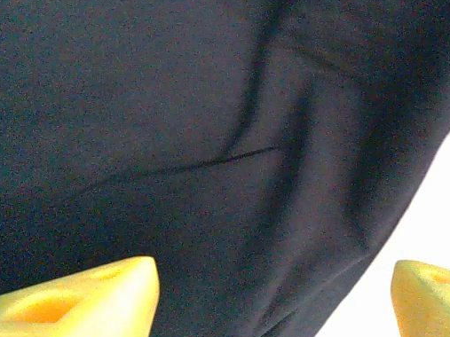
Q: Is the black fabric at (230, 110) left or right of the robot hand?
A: My answer: left.
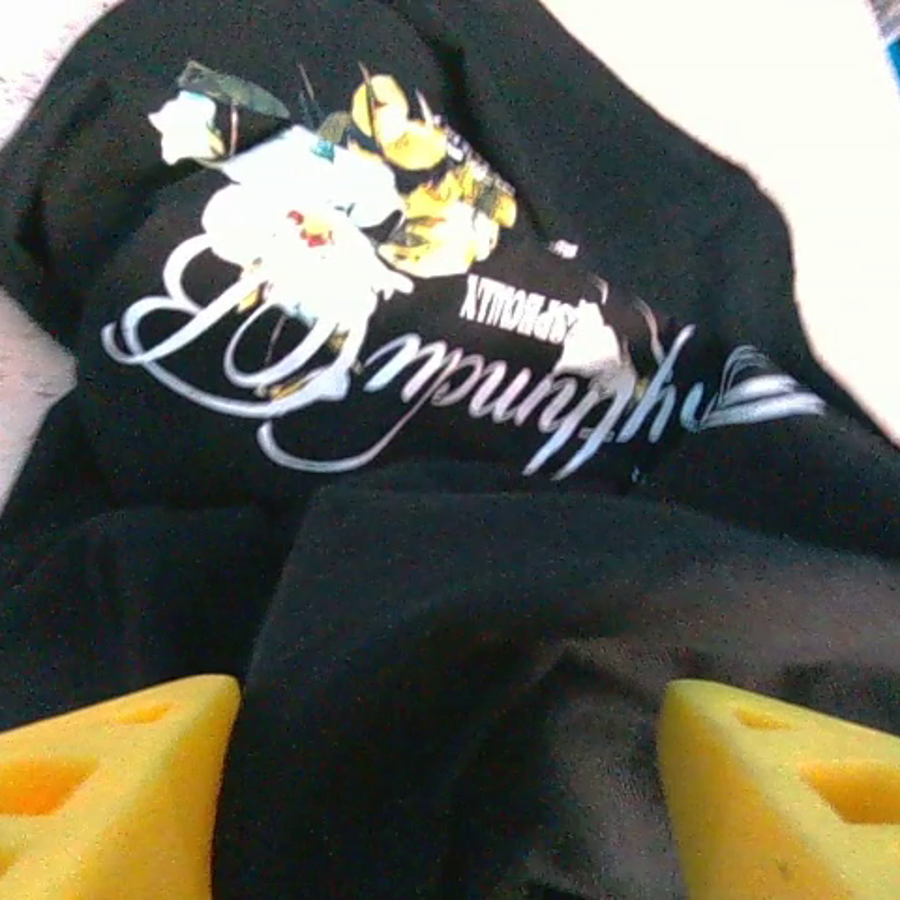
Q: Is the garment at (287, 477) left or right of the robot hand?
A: My answer: left.
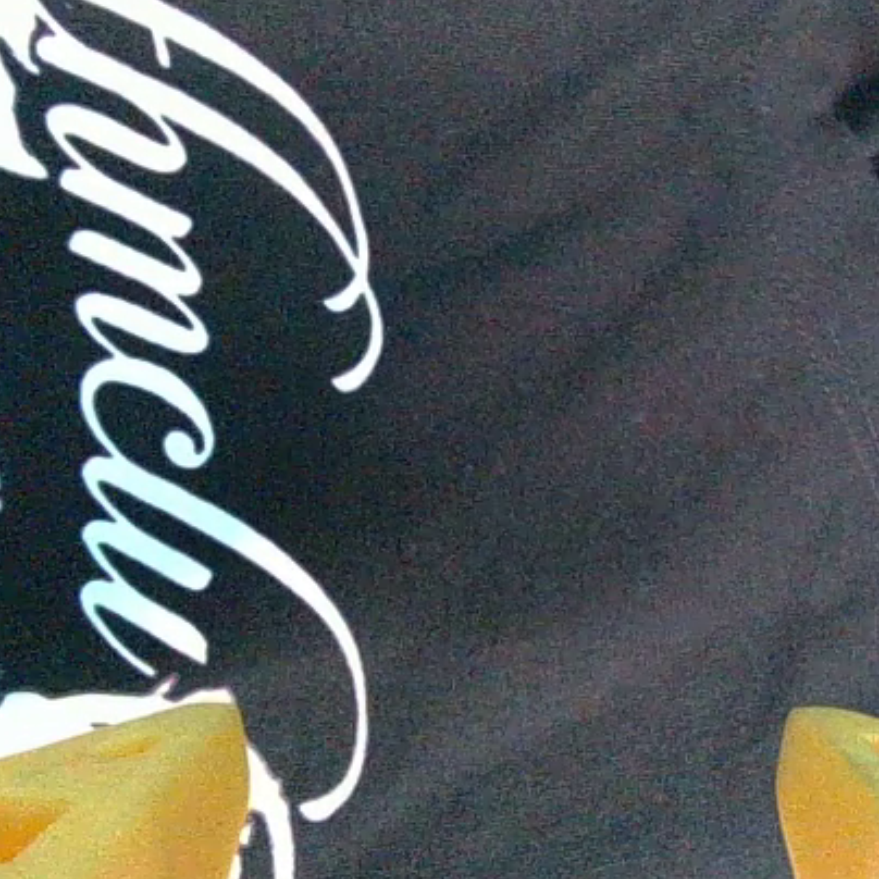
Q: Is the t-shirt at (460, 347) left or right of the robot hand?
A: My answer: left.
